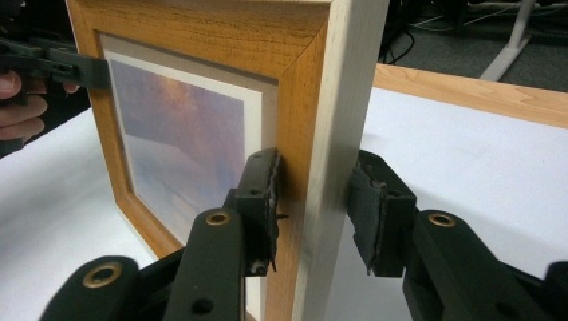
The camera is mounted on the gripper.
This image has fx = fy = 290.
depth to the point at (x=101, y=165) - 37.4 centimeters
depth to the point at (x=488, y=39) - 149.3 centimeters
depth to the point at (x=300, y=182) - 9.0 centimeters
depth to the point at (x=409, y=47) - 162.3 centimeters
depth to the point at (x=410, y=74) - 38.9 centimeters
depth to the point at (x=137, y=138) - 22.0 centimeters
